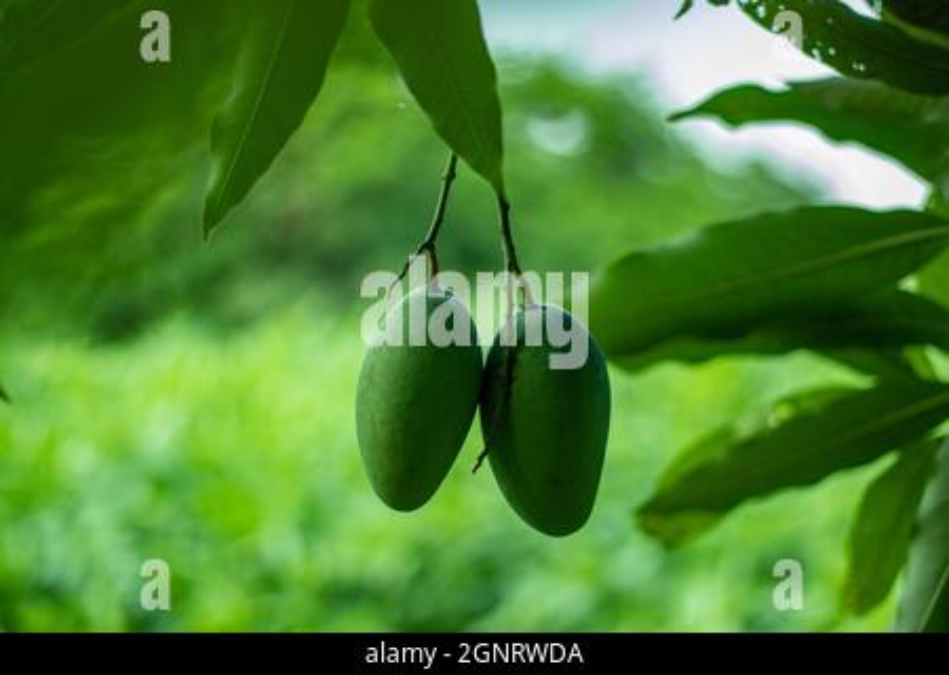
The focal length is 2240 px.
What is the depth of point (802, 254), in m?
1.17
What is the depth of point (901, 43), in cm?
97.9
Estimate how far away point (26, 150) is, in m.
0.93
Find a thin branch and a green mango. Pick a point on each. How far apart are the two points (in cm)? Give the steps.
Thin branch: at (435, 224), depth ~ 96.0 cm
Green mango: at (547, 420), depth ~ 91.9 cm
Offset across the image ~ 9.5 cm
Depth offset = 96.0 - 91.9 = 4.1 cm
Distance = sqrt(offset across the image**2 + depth offset**2) = sqrt(9.5**2 + 4.1**2) = 10.3 cm
